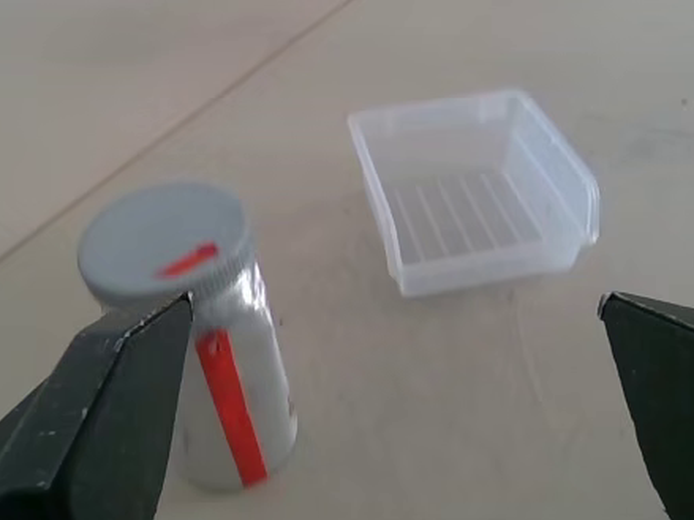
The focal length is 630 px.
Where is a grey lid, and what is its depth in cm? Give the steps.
Position in the image: (173, 239)
Endpoints: (80, 251), (250, 234)
Apparent span = √((250 - 80)² + (251 - 234)²) = 171 px
Actual span ≈ 4.7 cm
Depth = focal length × actual span / apparent span = 630 × 4.7 / 171 = 17.3 cm
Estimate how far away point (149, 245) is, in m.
0.174
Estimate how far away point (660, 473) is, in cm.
8.8
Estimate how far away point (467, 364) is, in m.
0.268
